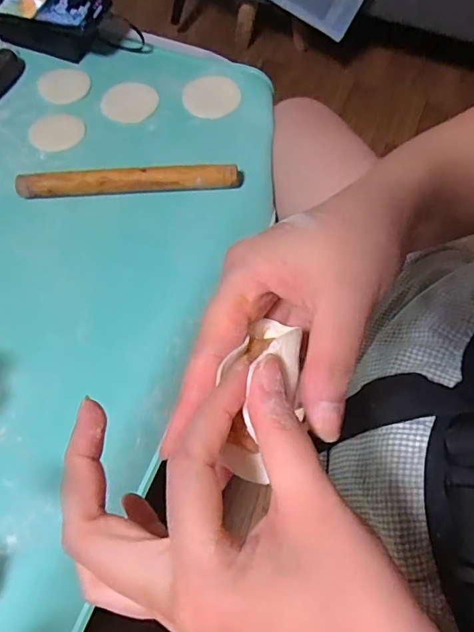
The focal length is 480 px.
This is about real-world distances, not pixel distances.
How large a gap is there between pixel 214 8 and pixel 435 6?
22.99 inches

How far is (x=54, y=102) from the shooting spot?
608 millimetres

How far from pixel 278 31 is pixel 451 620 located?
1.423 meters

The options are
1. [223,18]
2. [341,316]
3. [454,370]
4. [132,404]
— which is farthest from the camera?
[223,18]

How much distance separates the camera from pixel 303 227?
205 mm

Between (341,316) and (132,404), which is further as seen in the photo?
(132,404)

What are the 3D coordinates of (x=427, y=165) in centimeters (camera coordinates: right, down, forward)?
(9.0, -7.1, 22.7)

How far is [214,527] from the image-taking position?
0.500 ft

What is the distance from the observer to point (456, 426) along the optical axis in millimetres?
275

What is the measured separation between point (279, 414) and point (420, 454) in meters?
0.152

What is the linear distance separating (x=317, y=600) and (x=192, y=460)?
57 mm

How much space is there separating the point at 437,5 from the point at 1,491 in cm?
123.2

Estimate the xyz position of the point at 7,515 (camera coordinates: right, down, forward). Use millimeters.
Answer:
(-192, 166, 401)

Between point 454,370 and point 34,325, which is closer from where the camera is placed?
point 454,370

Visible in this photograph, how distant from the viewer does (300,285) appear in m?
0.197

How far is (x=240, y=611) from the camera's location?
0.143 meters

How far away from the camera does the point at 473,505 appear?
0.831 feet

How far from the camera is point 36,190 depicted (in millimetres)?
532

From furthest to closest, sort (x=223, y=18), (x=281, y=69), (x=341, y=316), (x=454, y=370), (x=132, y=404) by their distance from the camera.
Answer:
(x=281, y=69), (x=223, y=18), (x=132, y=404), (x=454, y=370), (x=341, y=316)

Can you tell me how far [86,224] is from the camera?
52.1 centimetres

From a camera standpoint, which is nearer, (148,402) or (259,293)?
(259,293)

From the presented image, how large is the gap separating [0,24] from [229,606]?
74.6 centimetres

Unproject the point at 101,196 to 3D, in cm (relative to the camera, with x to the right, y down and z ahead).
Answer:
(-15.2, -13.4, 53.8)
